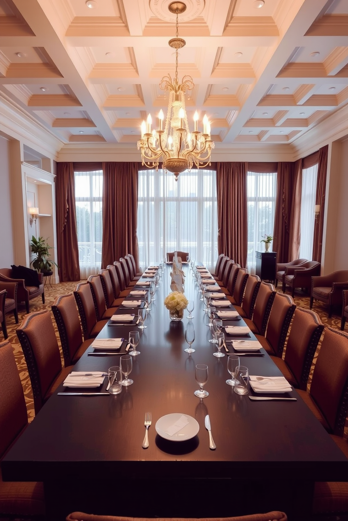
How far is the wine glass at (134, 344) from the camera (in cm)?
180.5
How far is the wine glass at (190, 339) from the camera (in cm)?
179.2
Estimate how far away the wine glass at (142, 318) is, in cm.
229.5
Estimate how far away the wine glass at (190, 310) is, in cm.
264.7
